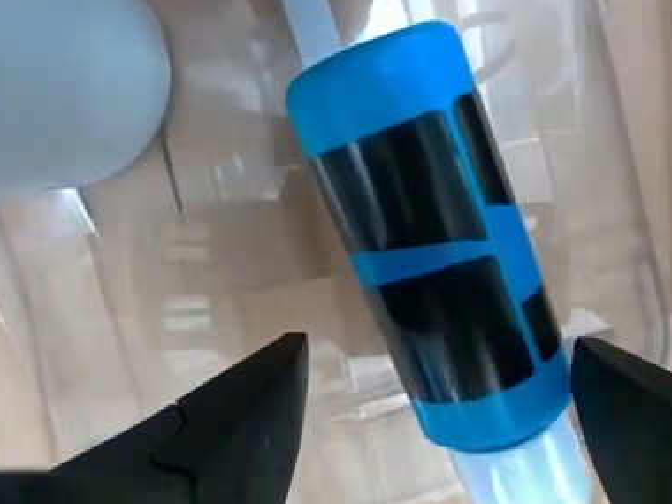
Q: Based on this photo, does the blue bottle at x=384, y=101 appear left of the end effector?
A: Yes
Q: So the gripper's too far from the blue bottle at x=384, y=101 — which way should it move in the image, up or down?
A: Up
